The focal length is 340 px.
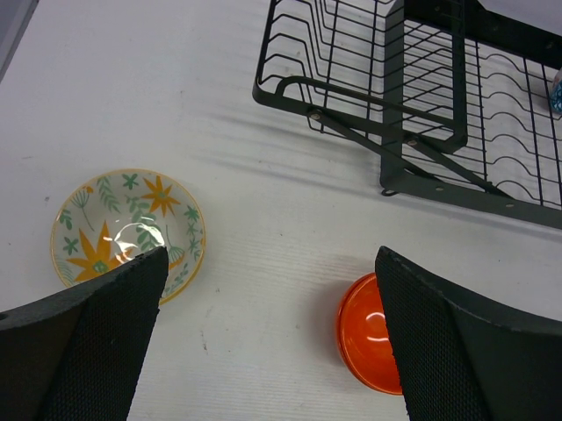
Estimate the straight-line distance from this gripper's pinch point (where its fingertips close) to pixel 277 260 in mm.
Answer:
231

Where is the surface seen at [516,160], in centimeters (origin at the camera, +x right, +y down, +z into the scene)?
(32.4, -7.6, 47.7)

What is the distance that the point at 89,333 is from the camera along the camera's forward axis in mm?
92

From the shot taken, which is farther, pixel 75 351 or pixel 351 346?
pixel 351 346

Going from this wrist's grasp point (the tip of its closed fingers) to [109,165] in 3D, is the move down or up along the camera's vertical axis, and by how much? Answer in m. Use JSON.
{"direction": "up", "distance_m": 0.075}

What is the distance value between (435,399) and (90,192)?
0.30m

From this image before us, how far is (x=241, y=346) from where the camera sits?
13.59 inches

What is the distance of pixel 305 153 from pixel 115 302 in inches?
13.26

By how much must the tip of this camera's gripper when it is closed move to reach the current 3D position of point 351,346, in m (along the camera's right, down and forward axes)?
(0.070, 0.102, 0.178)

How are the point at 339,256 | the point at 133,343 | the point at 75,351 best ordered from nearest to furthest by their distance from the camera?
the point at 75,351 < the point at 133,343 < the point at 339,256

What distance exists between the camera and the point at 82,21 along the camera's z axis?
39.2 cm

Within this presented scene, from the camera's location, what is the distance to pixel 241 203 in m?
0.38

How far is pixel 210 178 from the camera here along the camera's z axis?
0.38 meters

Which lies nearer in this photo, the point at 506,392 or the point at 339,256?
the point at 506,392

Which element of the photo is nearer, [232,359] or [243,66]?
[232,359]

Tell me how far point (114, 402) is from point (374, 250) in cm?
34.3

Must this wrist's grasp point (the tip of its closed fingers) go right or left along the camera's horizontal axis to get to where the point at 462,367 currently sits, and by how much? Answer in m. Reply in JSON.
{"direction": "right", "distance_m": 0.047}

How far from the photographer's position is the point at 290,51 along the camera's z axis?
1.469ft

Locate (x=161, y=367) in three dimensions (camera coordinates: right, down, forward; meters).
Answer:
(-0.120, 0.146, 0.323)

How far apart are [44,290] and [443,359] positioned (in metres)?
0.35

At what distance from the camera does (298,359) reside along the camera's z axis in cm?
35.5

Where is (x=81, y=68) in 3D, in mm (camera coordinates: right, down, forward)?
(-229, -162, 378)

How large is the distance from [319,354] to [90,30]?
1.470ft

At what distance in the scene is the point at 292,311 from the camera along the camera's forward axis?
0.37 m

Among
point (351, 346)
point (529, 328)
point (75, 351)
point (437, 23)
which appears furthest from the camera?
point (437, 23)

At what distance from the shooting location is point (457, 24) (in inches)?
14.51

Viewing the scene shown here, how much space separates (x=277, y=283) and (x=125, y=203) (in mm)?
173
